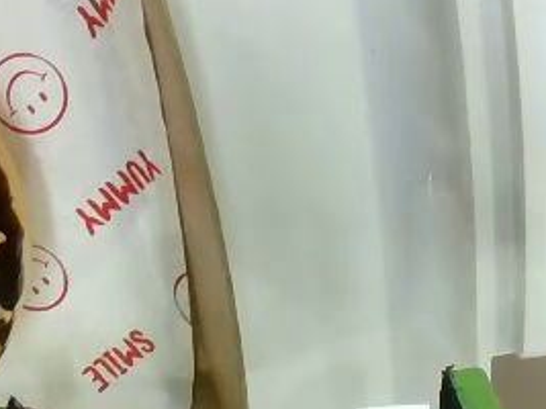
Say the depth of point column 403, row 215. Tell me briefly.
Looks like 15.6 cm.
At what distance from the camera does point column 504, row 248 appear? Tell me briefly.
Roughly 14.1 cm.
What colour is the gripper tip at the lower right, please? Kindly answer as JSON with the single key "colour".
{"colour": "green"}
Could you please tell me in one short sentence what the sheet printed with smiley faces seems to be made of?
It seems to be made of paper.
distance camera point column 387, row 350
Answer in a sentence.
It's about 17.0 cm away.
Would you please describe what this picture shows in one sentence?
A close-up view shows a white surface that looks like the inside of an open box, with a brown edge beside white paper printed with red smiley faces and the words "YUMMY" and "SMILE", part of a round, dark-topped food item at the left, and a bright green gripper tip at the lower right.
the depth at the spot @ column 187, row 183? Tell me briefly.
Roughly 14.7 cm from the viewpoint.
